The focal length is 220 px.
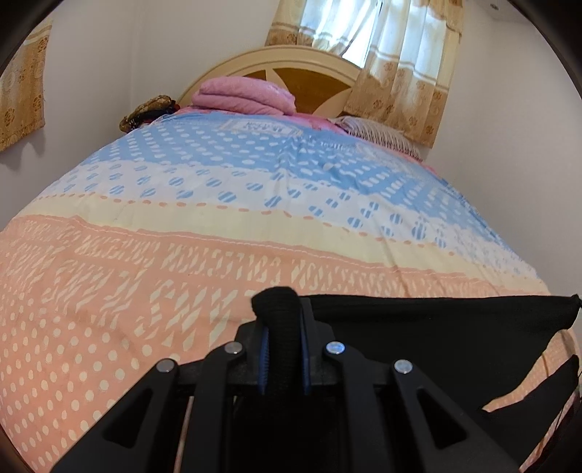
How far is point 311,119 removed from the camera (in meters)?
1.247

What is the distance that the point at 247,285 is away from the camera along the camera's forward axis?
227mm

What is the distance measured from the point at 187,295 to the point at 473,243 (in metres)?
0.677

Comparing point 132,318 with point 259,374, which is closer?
point 259,374

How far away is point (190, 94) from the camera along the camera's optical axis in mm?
1288

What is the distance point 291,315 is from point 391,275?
0.238 metres

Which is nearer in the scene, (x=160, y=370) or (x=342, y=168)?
(x=160, y=370)

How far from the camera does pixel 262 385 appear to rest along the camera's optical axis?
0.208ft

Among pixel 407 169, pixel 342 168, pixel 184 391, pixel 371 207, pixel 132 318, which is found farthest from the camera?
pixel 407 169

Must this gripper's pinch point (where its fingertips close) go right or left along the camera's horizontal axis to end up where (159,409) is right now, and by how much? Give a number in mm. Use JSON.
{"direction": "left", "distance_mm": 35}

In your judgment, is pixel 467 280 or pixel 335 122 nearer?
pixel 467 280

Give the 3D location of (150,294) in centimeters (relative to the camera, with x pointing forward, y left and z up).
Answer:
(19.0, 13.2, -4.6)

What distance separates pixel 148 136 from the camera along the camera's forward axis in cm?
56.5

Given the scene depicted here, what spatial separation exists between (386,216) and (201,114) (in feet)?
3.159

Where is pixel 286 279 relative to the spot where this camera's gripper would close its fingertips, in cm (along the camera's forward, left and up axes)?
(11.4, -0.4, 0.0)

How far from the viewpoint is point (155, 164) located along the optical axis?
403mm

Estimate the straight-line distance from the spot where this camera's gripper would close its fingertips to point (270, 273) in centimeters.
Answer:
11.7

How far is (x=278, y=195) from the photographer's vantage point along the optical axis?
37.5 cm

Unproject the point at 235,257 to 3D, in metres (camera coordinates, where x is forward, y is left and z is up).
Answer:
(0.253, 0.056, -0.010)

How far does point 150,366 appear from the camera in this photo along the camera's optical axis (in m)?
0.139

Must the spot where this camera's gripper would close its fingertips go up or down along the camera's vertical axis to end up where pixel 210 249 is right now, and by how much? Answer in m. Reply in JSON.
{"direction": "up", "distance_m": 0.034}

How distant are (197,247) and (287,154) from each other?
1.402 feet

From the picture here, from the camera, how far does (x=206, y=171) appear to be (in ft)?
1.317

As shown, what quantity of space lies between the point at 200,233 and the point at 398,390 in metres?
0.267

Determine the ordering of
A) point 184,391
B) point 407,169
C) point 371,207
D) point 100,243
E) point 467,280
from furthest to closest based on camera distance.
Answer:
point 407,169 > point 371,207 > point 467,280 > point 100,243 > point 184,391

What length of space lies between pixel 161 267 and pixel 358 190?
0.437 meters

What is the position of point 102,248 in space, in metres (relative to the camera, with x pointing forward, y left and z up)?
(0.212, 0.228, 0.000)
